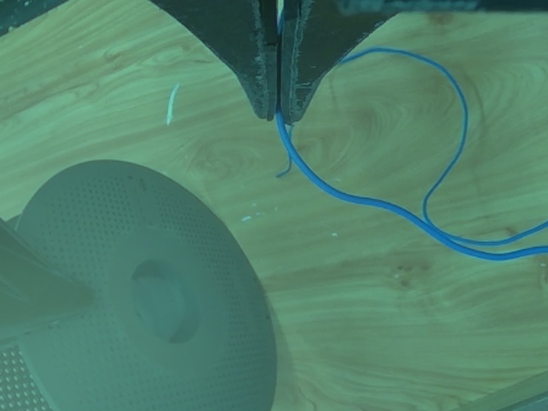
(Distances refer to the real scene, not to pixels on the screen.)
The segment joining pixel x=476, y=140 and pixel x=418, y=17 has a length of 8.5 centimetres.
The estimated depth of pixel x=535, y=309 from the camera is 33.7 centimetres.
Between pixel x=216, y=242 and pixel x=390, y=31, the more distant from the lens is pixel x=216, y=242.
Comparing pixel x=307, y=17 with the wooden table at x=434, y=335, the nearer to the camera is pixel x=307, y=17.
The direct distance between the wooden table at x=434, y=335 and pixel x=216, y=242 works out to 16.5 centimetres.
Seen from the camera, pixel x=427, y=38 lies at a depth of 32.5 centimetres.
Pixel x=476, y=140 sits 32.7 centimetres from the camera.
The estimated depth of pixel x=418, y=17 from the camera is 32.5 centimetres.
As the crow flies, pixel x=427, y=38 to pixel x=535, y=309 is 18.4 centimetres.
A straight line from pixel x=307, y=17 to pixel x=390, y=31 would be 27.6 centimetres long.
